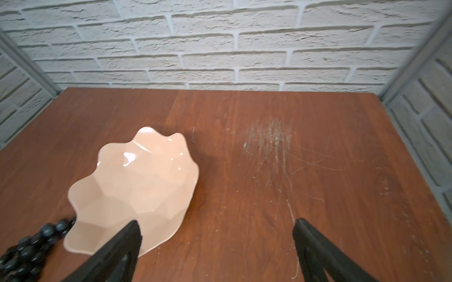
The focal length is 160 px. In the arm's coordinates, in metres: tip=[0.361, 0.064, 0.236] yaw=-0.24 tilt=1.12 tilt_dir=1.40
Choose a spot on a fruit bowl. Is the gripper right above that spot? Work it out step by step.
Fruit bowl: pixel (140, 184)
Where the gripper would land: (234, 252)
Error right in the image: about -0.207 m
Error up in the image: about 0.124 m
Image right, in the arm's axes = (cos(yaw), sin(yaw)) = (cos(-0.24), sin(-0.24)) = (0.971, -0.238)
Image up, in the arm's axes = (-sin(yaw), cos(yaw)) = (0.238, 0.971)
Move = error right * image right + error up * image up = -0.207 * (0.971, -0.238) + 0.124 * (0.238, 0.971) = (-0.171, 0.170) m
New position = tip + move = (0.361, 0.064) + (-0.171, 0.170) = (0.190, 0.234) m
Length of the move = sqrt((-0.171)^2 + 0.170^2) = 0.241 m
Lined up (within 0.02 m)? 0.241 >= 0.02, so no
